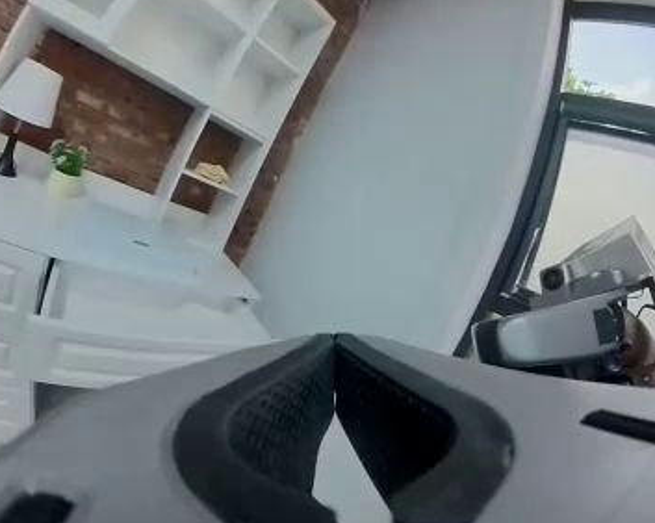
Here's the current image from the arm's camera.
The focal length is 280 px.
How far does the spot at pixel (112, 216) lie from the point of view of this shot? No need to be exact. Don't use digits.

eighty-four centimetres

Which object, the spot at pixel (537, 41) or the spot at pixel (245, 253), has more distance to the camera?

the spot at pixel (245, 253)

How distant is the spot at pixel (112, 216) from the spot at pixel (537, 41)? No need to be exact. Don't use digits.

one hundred seventy centimetres

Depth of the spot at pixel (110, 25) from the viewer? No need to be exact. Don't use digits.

fifty-two centimetres

